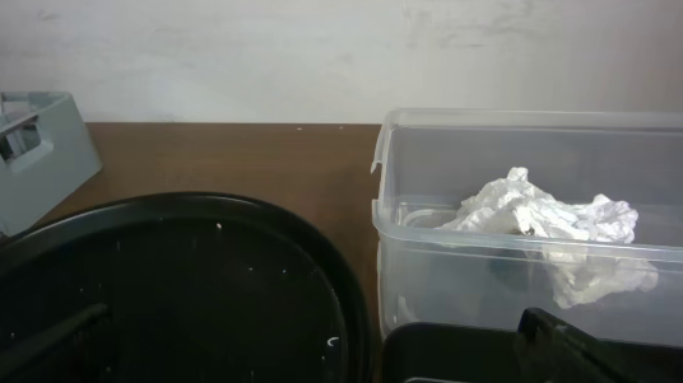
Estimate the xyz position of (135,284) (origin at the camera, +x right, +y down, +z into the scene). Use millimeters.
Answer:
(-173, 78, 339)

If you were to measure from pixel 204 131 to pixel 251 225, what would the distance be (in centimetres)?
28.5

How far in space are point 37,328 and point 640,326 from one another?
15.97 inches

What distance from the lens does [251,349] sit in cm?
28.6

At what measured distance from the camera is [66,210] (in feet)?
1.463

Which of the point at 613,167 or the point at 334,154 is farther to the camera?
the point at 334,154

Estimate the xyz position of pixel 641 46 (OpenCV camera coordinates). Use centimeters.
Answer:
(37.4, -18.2, 53.1)

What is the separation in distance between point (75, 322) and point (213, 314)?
9.73 inches

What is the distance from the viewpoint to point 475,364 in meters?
0.260

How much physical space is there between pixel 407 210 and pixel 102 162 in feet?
1.380

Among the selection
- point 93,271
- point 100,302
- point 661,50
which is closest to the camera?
point 100,302

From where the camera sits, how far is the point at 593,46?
536mm

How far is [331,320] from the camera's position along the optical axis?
306 mm

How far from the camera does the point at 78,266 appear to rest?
0.358m

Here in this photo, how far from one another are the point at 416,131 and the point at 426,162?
0.111 ft

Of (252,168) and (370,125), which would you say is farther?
(370,125)

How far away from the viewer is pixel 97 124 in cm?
66.3

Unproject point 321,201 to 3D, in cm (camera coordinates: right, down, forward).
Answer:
(-2.2, 1.1, 45.1)

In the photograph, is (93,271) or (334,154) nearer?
(93,271)

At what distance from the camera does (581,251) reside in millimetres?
216

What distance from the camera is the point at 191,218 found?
41.2 centimetres

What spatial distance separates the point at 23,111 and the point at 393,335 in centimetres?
52.6

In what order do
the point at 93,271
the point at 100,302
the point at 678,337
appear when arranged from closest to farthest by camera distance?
the point at 678,337 → the point at 100,302 → the point at 93,271
